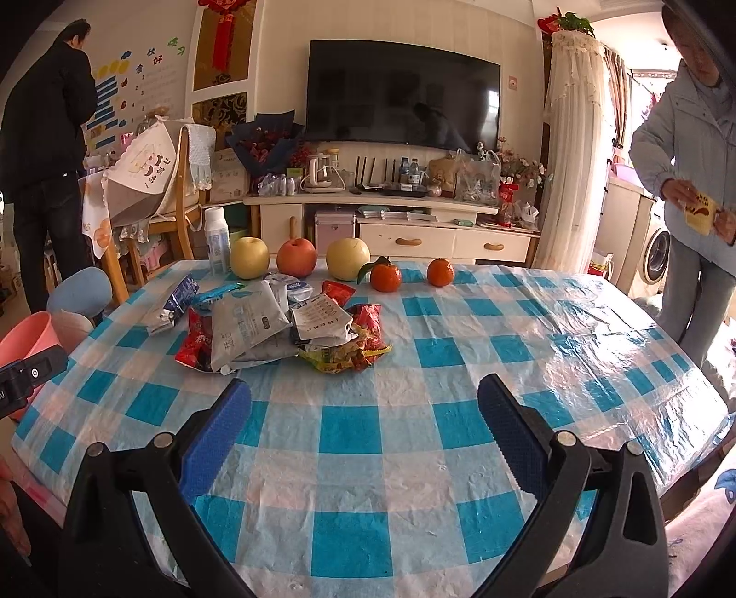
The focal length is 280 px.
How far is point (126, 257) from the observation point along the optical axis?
128.4cm

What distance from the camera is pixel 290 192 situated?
138.5cm

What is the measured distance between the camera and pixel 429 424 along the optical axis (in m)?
0.249

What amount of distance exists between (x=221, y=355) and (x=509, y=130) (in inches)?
79.96

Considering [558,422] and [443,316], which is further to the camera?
[443,316]

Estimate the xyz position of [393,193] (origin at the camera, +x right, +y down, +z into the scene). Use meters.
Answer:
(0.168, -0.600, 1.497)

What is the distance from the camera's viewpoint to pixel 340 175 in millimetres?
1590

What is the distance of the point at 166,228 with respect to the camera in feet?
3.969

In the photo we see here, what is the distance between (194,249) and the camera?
1676 mm

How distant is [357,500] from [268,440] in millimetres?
97

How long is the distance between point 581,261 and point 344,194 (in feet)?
5.091

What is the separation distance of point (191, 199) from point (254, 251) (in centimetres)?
124.8

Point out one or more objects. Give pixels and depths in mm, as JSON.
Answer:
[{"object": "wrappers", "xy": [272, 328], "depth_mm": 278}, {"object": "checked table", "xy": [414, 442], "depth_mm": 231}]

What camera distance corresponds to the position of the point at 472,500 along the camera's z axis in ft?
0.572

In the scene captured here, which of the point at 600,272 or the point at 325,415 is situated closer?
the point at 325,415

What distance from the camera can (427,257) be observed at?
1.576m

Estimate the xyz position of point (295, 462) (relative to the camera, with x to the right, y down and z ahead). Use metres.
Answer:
(-0.058, 0.137, 0.207)

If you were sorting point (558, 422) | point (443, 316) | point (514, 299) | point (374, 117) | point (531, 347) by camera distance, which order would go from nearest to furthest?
point (558, 422)
point (531, 347)
point (443, 316)
point (514, 299)
point (374, 117)
